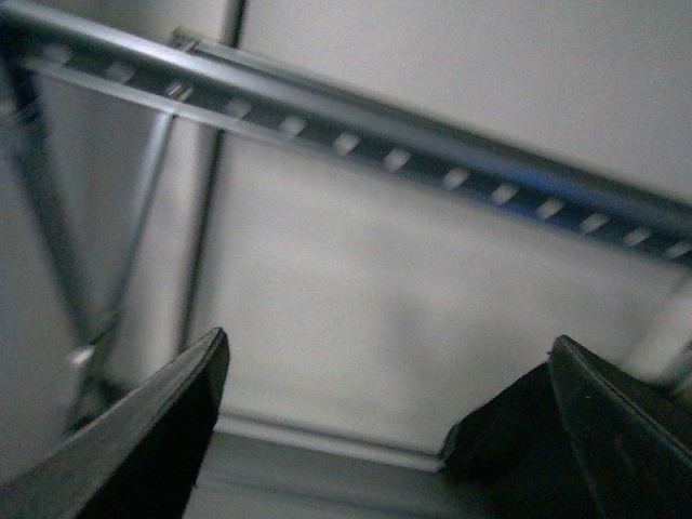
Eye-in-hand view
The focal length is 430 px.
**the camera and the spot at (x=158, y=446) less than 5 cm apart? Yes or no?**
No.

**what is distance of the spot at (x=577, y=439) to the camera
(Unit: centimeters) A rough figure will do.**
About 9 cm from the camera.

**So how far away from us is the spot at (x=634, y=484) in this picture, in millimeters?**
Looks like 74 mm.

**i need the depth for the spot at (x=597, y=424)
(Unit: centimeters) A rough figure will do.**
About 8 cm from the camera.

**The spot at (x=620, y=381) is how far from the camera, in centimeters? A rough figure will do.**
The spot at (x=620, y=381) sits about 8 cm away.

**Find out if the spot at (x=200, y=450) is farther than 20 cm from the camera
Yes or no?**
No.

